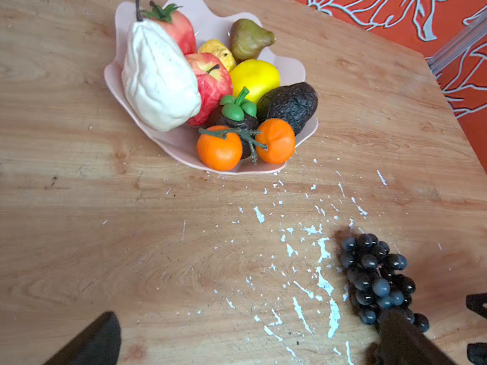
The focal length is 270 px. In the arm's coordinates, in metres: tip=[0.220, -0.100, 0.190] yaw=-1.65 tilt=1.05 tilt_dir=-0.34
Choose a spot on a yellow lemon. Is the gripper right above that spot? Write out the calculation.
Yellow lemon: pixel (255, 76)
Going straight down, the gripper lands at: (165, 333)
Offset right in the image: about 0.058 m
Offset up in the image: about 0.252 m
Image right, in the arm's axes = (cos(yaw), sin(yaw)) = (cos(-1.65), sin(-1.65)) = (-0.079, -0.997)
Image up, in the arm's axes = (-sin(yaw), cos(yaw)) = (0.997, -0.079)
Move = offset right * image right + offset up * image up = 0.058 * (-0.079, -0.997) + 0.252 * (0.997, -0.079) = (0.247, -0.078) m
Goal = tip + move = (0.220, -0.100) + (0.247, -0.078) = (0.467, -0.178) m
Distance to move = sqrt(0.247^2 + (-0.078)^2) = 0.259 m
Lined up (within 0.02 m)? 0.259 >= 0.02, so no
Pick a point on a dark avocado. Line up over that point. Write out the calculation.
Dark avocado: pixel (290, 105)
Going straight down, the gripper lands at: (165, 333)
Offset right in the image: about 0.088 m
Offset up in the image: about 0.202 m
Image right, in the arm's axes = (cos(yaw), sin(yaw)) = (cos(-1.65), sin(-1.65)) = (-0.079, -0.997)
Image up, in the arm's axes = (-sin(yaw), cos(yaw)) = (0.997, -0.079)
Move = offset right * image right + offset up * image up = 0.088 * (-0.079, -0.997) + 0.202 * (0.997, -0.079) = (0.194, -0.104) m
Goal = tip + move = (0.220, -0.100) + (0.194, -0.104) = (0.414, -0.204) m
Distance to move = sqrt(0.194^2 + (-0.104)^2) = 0.220 m
Lined up before the move (within 0.02 m)? 0.220 >= 0.02, so no
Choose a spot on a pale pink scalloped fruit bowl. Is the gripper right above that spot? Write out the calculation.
Pale pink scalloped fruit bowl: pixel (293, 64)
Going straight down, the gripper lands at: (165, 333)
Offset right in the image: about 0.121 m
Offset up in the image: about 0.310 m
Image right, in the arm's axes = (cos(yaw), sin(yaw)) = (cos(-1.65), sin(-1.65)) = (-0.079, -0.997)
Image up, in the arm's axes = (-sin(yaw), cos(yaw)) = (0.997, -0.079)
Move = offset right * image right + offset up * image up = 0.121 * (-0.079, -0.997) + 0.310 * (0.997, -0.079) = (0.300, -0.145) m
Goal = tip + move = (0.220, -0.100) + (0.300, -0.145) = (0.520, -0.245) m
Distance to move = sqrt(0.300^2 + (-0.145)^2) = 0.333 m
Lined up (within 0.02 m)? 0.333 >= 0.02, so no
